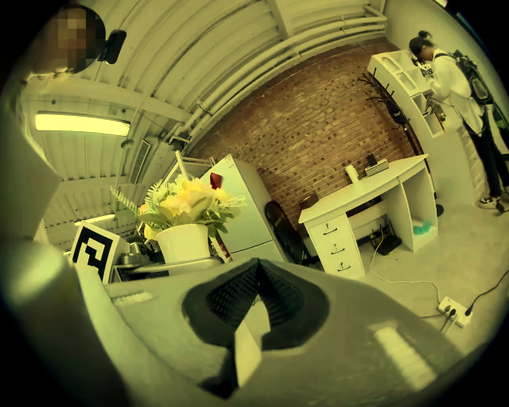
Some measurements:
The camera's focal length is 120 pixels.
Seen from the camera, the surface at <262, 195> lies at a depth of 1.30m.
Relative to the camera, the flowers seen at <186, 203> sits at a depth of 0.16m.
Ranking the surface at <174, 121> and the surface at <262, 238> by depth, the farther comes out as the surface at <174, 121>.
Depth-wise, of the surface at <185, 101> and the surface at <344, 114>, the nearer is the surface at <344, 114>.
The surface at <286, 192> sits 1.50m from the camera.
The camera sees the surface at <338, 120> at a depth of 1.12m.
